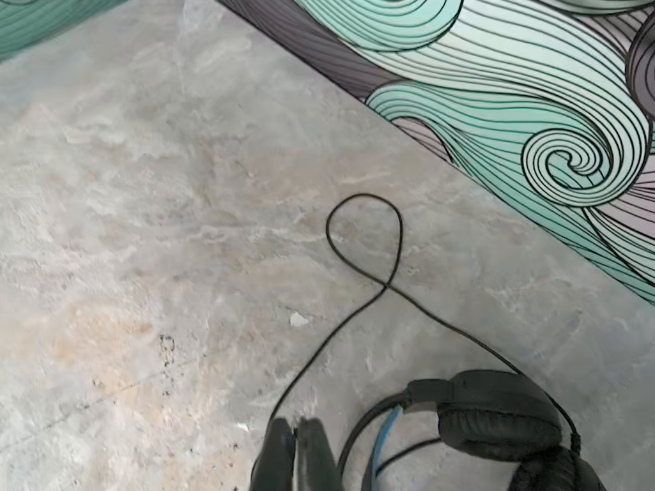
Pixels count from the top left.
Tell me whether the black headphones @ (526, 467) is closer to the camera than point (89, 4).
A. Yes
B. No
A
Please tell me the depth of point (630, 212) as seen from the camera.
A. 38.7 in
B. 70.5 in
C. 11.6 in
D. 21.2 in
D
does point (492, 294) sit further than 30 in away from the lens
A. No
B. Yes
A
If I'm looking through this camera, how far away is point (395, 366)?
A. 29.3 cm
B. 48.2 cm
B
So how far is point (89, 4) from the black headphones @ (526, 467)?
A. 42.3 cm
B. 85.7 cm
B
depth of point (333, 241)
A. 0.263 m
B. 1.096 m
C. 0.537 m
C
